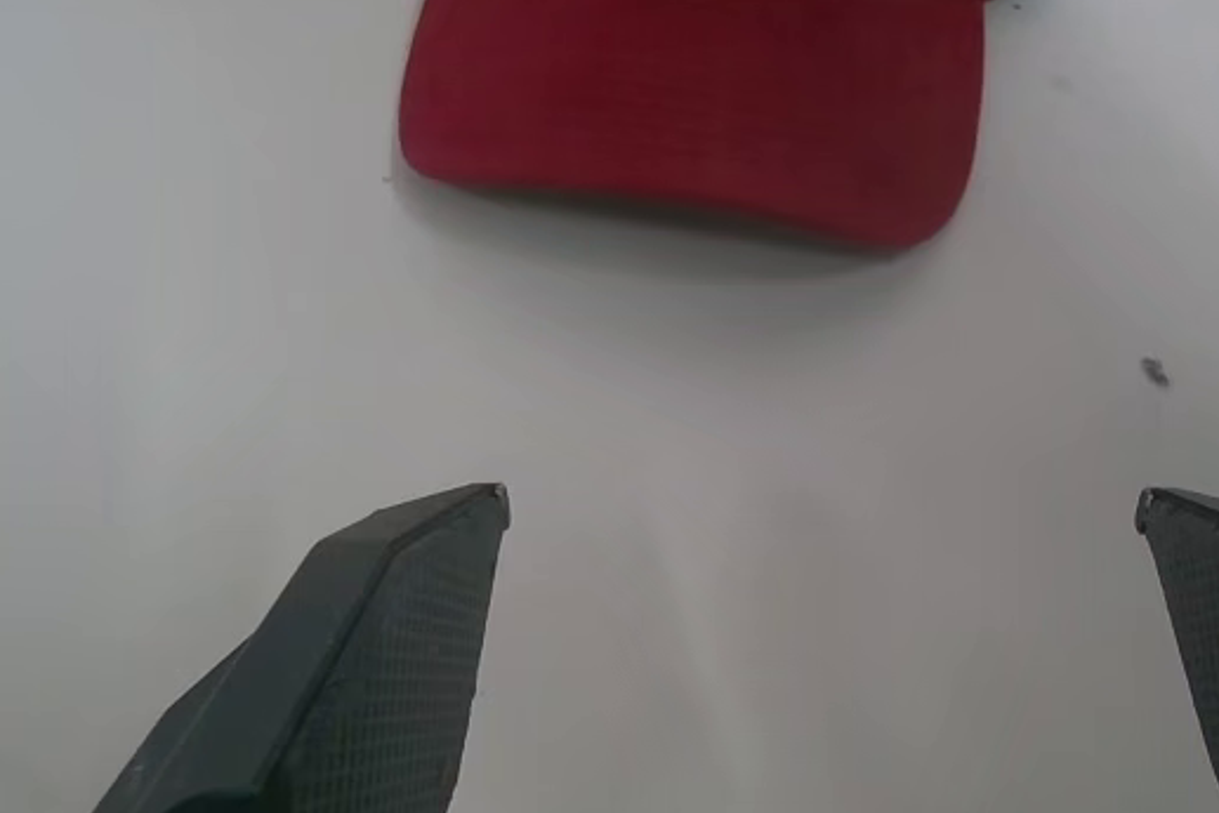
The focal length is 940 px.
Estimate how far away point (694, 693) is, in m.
0.163
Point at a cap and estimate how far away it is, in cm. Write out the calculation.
Position in the image: (732, 43)
Endpoints: (409, 62), (982, 62)
Size in the image = 982 − 409 = 573 px
Real size ≈ 16.2 cm
Depth = focal length × real size ÷ size in the image = 940 × 16.2 ÷ 573 = 26.6 cm
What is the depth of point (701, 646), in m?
0.169
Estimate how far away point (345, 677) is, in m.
0.064
